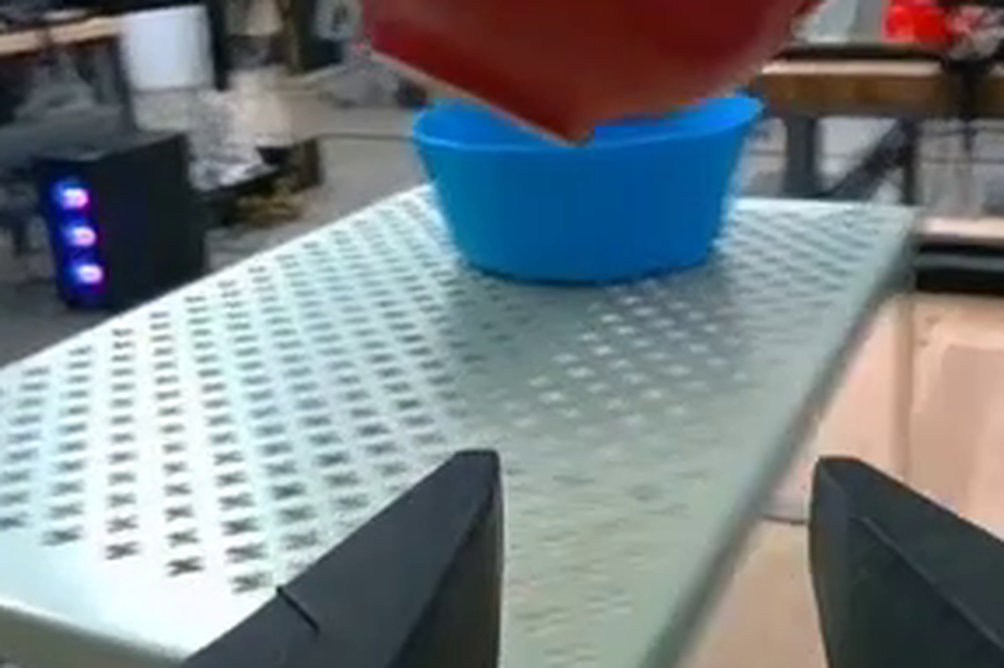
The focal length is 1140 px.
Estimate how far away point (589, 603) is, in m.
0.201
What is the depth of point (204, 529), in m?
0.228
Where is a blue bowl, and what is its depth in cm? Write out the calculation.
Location: (592, 215)
Endpoints: (440, 194), (730, 187)
Apparent size = √((730 − 440)² + (194 − 187)²) = 290 px
True size ≈ 9.7 cm
Distance = focal length × true size ÷ apparent size = 1140 × 9.7 ÷ 290 = 38.1 cm
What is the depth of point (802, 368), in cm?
29.3
